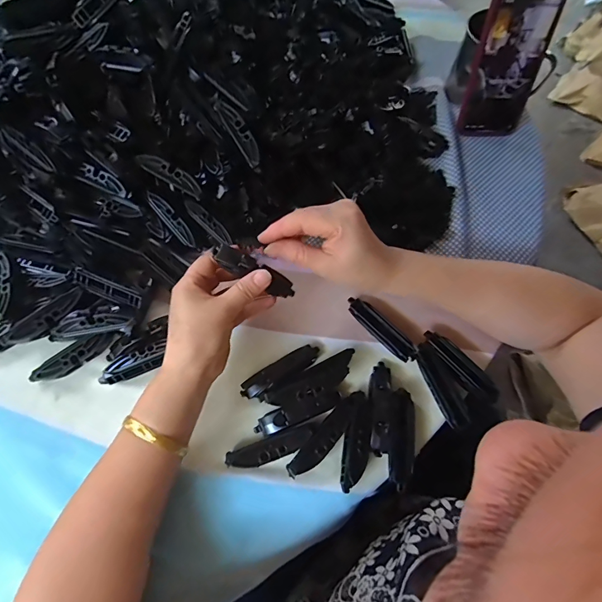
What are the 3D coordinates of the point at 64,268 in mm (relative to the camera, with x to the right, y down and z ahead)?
(-248, -35, 395)

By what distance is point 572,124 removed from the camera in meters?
1.81

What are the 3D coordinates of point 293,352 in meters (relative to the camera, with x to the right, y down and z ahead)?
(-0.008, 0.048, 0.366)

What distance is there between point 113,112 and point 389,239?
316 mm

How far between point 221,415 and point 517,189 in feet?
1.41

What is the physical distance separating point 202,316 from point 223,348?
32mm

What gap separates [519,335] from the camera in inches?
14.48

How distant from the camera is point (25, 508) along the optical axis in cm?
31.2

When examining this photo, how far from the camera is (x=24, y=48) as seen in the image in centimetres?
38.3

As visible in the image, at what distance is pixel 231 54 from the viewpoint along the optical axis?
397mm

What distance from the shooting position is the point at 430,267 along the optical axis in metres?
0.34

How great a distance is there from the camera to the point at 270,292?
350mm

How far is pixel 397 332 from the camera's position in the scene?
0.37 m

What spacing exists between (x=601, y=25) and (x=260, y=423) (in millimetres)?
2399

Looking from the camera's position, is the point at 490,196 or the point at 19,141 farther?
the point at 490,196

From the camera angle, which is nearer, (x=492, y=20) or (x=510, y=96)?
(x=492, y=20)

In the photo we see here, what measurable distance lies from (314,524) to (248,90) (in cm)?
41.4

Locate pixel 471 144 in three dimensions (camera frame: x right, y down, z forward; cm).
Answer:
(22.5, -20.6, 50.4)

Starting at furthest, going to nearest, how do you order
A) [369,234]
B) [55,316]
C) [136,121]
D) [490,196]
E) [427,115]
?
1. [427,115]
2. [490,196]
3. [136,121]
4. [55,316]
5. [369,234]

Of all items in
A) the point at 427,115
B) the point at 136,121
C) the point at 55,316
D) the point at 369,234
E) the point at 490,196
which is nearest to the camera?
the point at 369,234

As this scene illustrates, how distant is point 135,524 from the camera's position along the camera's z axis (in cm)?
25.8

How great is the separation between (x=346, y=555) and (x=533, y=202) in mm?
452
